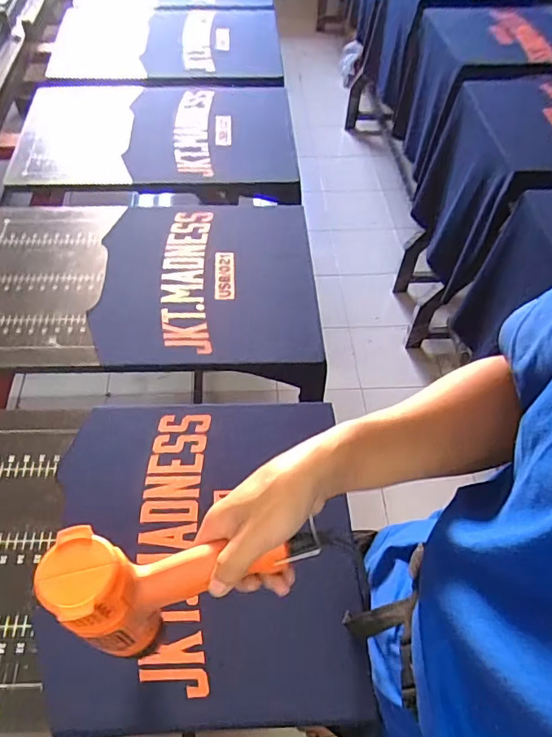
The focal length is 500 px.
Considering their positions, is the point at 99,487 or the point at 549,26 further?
the point at 549,26

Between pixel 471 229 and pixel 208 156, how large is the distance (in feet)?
2.249

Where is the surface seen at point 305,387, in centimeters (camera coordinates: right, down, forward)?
(4.6, 3.6, 82.3)

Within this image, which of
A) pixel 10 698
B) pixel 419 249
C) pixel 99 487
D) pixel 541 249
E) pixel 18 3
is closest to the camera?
pixel 10 698

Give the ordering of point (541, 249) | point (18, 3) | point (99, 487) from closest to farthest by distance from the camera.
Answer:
1. point (99, 487)
2. point (541, 249)
3. point (18, 3)

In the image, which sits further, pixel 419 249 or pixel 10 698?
pixel 419 249

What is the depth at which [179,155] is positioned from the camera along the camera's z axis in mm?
1184

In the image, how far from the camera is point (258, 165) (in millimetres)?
1237

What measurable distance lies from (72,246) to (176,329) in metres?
0.304

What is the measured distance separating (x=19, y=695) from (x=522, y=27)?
6.803ft

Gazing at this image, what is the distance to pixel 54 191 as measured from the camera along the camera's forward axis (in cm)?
110.2

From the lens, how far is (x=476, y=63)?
5.124ft

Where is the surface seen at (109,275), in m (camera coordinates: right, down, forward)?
(-0.299, -0.159, 0.913)

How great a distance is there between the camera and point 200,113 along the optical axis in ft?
4.489

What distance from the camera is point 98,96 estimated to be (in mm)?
1366

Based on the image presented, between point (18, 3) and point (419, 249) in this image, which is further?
point (419, 249)

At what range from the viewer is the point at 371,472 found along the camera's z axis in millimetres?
407

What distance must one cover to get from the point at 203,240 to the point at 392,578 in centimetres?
70.7

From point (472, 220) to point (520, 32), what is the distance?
693 millimetres

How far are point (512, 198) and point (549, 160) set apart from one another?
0.113 meters

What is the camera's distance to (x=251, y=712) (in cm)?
47.5

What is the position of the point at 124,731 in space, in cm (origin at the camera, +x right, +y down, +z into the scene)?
(-15.5, 37.0, 45.6)

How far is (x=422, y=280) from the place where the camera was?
2.275 m
